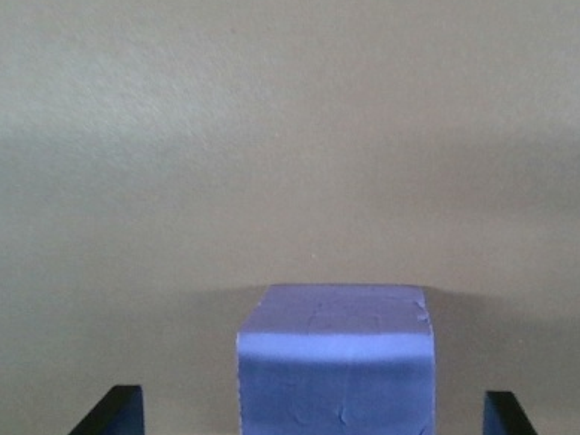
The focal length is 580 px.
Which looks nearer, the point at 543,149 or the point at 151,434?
the point at 543,149

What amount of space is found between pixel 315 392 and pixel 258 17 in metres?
0.14

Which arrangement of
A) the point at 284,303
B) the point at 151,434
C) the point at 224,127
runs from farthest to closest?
the point at 151,434 → the point at 224,127 → the point at 284,303

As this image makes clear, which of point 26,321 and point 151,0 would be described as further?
point 26,321

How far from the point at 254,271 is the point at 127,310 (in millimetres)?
55

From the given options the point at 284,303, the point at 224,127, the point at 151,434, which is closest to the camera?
the point at 284,303

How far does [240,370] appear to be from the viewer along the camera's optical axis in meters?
0.17

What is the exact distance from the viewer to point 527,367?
0.22m

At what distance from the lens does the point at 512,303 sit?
216mm

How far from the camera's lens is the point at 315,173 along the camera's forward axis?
0.730ft

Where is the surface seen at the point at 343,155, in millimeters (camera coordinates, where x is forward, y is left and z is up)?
(220, -21, 24)

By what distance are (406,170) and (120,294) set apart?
0.12 meters

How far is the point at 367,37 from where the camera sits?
0.21 metres

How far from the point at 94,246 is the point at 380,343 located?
0.429ft

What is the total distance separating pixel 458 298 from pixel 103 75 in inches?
6.42

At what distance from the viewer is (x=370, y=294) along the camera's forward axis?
0.21 meters

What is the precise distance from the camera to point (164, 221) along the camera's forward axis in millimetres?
235

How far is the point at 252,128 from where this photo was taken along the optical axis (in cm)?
22.4

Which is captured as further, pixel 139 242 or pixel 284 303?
pixel 139 242

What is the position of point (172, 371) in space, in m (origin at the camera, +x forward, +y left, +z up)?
(0.243, 0.047, -0.063)

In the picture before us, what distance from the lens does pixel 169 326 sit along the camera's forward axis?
24.1 centimetres

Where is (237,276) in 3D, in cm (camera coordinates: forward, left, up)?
(23.3, 2.0, -2.3)

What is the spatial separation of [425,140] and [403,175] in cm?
1.5
